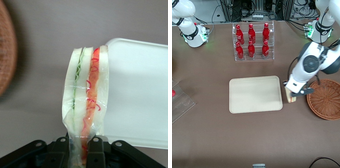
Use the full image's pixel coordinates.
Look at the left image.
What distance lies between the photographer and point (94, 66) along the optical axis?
15.4 centimetres

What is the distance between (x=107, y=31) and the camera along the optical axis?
0.952 ft

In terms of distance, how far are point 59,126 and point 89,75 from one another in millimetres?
257

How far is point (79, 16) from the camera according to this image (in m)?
0.286

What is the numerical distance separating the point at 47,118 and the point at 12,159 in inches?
10.53

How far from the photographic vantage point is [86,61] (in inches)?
6.32

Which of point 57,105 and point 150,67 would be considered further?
point 57,105

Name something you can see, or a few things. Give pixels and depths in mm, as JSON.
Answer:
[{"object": "tray", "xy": [155, 98], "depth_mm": 324}, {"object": "wrapped wedge", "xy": [86, 105], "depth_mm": 131}]

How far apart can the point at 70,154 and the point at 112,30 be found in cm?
25.6

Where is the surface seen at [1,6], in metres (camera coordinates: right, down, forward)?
(-0.134, -0.127, 0.234)

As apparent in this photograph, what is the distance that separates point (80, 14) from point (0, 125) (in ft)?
1.113

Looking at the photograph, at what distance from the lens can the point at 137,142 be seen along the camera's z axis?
14.14 inches

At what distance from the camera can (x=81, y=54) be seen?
17.0cm

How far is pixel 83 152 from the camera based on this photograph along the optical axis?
0.117 metres

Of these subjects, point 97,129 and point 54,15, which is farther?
point 54,15

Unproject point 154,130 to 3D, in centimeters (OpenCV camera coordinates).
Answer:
(19.0, 12.6, 34.8)

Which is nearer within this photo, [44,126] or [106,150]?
[106,150]

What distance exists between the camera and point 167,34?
28.4 cm
